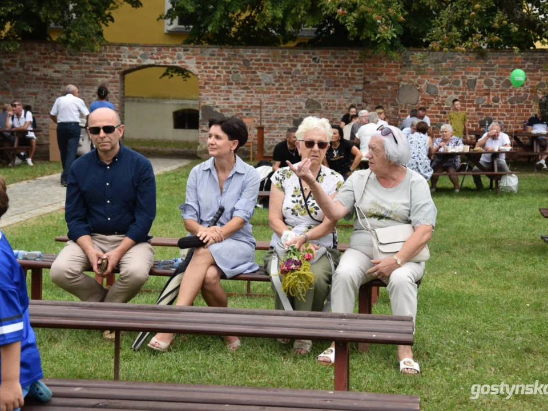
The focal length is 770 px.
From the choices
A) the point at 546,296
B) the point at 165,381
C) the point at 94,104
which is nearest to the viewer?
the point at 165,381

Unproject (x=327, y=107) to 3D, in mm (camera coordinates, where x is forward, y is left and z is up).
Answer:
(19790, -1368, 2509)

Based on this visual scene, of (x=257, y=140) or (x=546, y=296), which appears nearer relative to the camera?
(x=546, y=296)

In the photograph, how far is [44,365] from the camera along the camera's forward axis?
4605 millimetres

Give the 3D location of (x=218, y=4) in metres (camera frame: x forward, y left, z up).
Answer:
(19.35, 1.39, 5.04)

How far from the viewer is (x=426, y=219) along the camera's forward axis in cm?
501

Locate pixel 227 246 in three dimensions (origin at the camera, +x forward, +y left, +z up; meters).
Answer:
(5.28, 0.32, -0.28)

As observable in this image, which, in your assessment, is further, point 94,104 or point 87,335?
point 94,104

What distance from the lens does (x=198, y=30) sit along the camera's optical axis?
70.0 ft

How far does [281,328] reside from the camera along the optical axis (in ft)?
12.3

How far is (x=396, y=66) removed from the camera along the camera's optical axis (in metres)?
19.5

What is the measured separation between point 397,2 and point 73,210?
7682 millimetres

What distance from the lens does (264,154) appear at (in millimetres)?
19549

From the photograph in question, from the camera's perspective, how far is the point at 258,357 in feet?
15.9

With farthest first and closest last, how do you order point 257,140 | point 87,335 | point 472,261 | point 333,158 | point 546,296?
point 257,140 → point 333,158 → point 472,261 → point 546,296 → point 87,335

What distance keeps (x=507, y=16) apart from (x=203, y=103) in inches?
443

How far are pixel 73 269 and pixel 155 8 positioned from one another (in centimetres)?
2275

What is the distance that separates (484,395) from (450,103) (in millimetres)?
16026

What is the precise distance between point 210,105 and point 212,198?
14.8m

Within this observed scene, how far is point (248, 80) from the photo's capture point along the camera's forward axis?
19863mm

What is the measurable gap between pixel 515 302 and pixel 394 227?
1825mm

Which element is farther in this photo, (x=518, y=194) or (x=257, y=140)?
(x=257, y=140)

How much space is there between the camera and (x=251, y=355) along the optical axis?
16.0 feet
